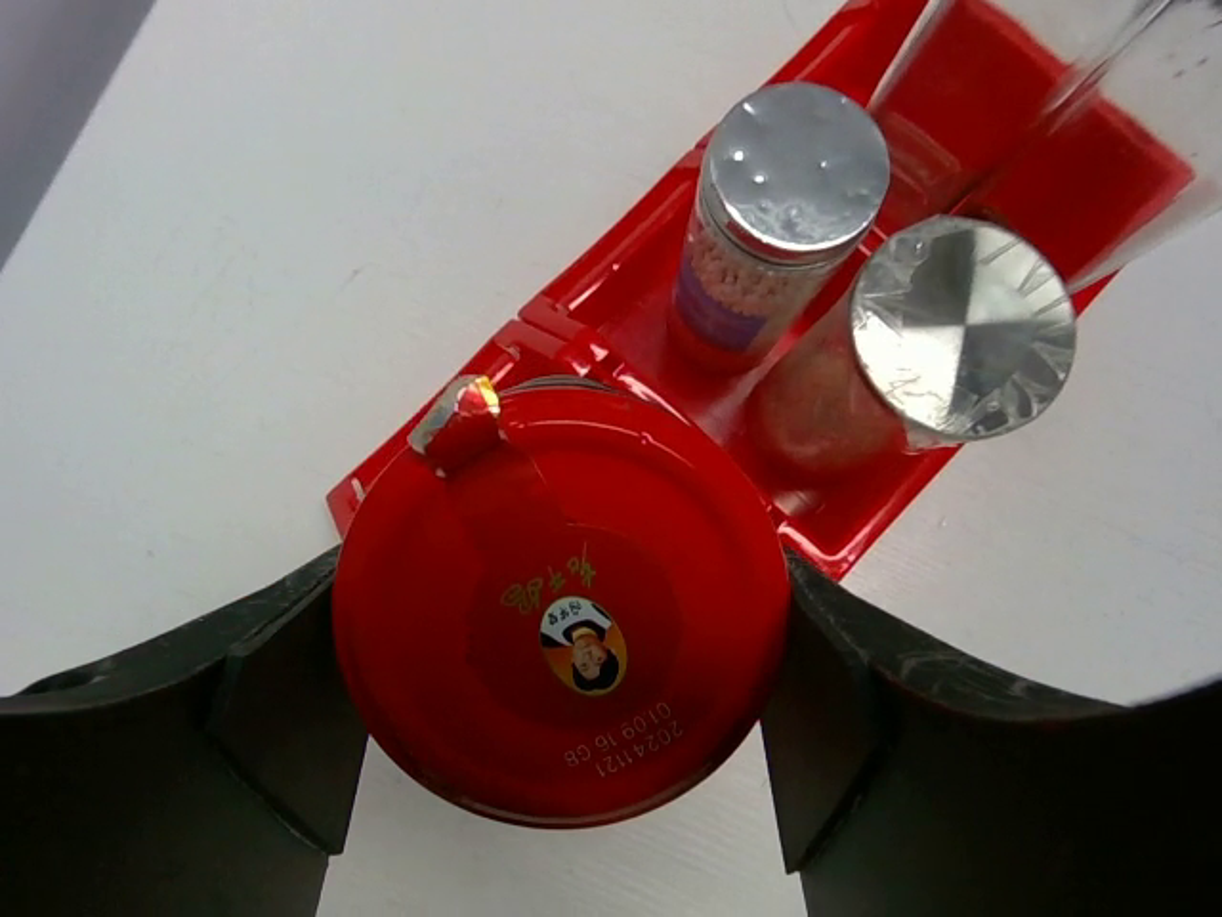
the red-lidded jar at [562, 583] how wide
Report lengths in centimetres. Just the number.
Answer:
6.5
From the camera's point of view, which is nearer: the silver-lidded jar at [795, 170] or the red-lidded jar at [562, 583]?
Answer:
red-lidded jar
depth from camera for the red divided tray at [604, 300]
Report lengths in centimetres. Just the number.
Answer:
35.1
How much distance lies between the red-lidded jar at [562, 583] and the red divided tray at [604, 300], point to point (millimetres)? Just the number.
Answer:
264
